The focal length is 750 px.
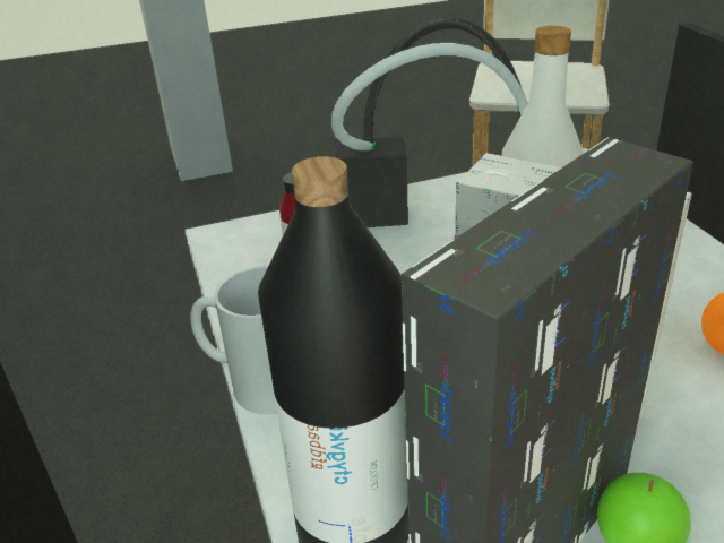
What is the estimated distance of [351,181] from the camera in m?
0.926

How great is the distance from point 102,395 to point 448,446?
1796mm

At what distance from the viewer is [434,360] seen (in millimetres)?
369

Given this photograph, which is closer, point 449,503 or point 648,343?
point 449,503

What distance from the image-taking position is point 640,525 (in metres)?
0.511

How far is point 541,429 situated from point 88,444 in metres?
1.686

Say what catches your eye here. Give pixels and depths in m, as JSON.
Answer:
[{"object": "box", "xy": [537, 350], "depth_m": 0.368}, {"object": "bottle", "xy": [337, 365], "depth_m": 0.434}]

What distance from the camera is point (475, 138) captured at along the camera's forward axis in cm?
245.7

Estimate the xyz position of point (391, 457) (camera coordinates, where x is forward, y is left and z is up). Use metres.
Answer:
(0.498, -0.020, -0.124)

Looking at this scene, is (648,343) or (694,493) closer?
(648,343)

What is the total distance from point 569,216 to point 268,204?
2.513 meters

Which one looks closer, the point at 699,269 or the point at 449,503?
the point at 449,503

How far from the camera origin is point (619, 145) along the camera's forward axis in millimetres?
461

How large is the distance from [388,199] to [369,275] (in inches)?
20.72

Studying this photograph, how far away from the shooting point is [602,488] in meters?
0.553

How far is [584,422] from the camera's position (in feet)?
1.524

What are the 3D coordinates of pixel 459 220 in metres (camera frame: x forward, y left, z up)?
(0.599, -0.079, 0.041)

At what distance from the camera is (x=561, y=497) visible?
0.486 m
